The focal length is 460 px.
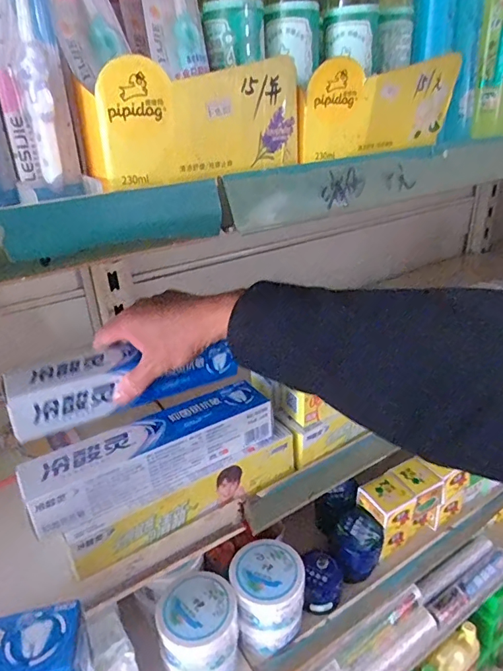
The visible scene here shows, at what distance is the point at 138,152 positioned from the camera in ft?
1.013

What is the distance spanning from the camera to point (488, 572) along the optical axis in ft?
3.156

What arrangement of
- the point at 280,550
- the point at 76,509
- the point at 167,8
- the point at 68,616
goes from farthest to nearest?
the point at 280,550 → the point at 76,509 → the point at 167,8 → the point at 68,616

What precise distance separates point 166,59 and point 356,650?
91.2 cm

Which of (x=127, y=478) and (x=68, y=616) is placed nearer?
(x=68, y=616)

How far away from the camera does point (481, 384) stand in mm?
326

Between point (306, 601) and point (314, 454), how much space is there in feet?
0.923

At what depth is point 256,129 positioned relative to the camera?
0.348 metres

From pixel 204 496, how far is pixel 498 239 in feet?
3.301

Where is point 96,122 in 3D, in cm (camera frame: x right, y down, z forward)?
(-10.1, -13.9, 29.9)

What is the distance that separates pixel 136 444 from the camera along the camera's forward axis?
402 mm

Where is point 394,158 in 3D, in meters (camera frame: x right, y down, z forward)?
(0.119, -0.147, 0.382)

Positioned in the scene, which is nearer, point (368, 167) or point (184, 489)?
point (368, 167)

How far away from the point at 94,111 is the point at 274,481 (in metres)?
0.367

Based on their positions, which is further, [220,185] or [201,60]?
[201,60]

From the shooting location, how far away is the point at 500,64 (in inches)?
19.45

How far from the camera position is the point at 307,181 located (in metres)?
0.344

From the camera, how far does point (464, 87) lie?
19.31 inches

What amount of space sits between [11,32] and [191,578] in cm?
58.5

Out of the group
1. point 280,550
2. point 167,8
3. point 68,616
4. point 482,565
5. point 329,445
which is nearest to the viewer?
point 68,616

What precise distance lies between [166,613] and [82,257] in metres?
0.459

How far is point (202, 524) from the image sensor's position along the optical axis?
0.433 metres

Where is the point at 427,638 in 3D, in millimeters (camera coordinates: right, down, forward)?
(335, 576, 874)
